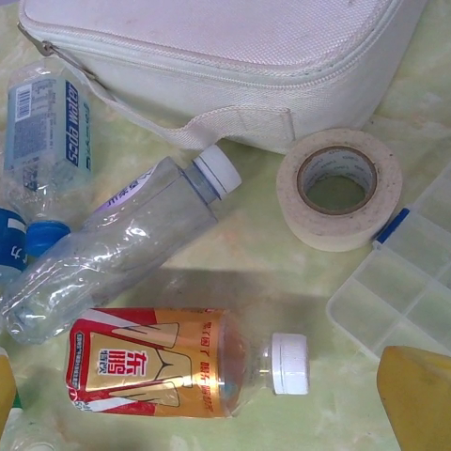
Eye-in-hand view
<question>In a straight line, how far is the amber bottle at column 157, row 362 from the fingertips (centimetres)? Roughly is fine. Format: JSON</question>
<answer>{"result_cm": 10}</answer>
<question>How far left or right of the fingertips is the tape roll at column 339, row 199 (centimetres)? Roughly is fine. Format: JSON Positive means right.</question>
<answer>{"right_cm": 9}</answer>
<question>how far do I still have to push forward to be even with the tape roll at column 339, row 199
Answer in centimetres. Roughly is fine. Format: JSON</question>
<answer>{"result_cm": 15}</answer>
